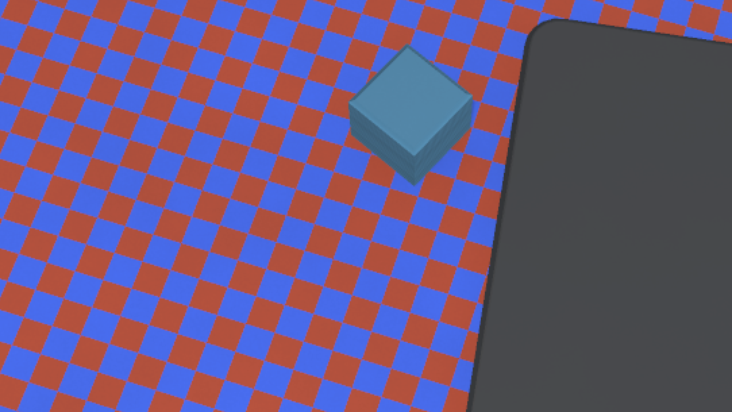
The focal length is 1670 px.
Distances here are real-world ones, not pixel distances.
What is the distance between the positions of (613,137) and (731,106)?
0.117 ft

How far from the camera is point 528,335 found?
1.493 feet

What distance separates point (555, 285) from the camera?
460 millimetres

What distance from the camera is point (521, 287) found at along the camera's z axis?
0.460 metres

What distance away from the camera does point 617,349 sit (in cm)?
45.3

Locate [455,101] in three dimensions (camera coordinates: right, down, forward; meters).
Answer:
(0.025, -0.029, 0.464)

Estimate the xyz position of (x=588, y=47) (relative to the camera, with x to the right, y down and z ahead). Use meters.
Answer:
(0.065, -0.046, 0.487)

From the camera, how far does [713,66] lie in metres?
0.484

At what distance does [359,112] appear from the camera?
0.466m

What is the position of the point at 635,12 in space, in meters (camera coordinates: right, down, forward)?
(0.081, -0.058, 0.500)

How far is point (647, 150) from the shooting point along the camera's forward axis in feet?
1.557

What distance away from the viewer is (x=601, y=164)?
473mm

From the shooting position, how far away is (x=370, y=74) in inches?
19.49
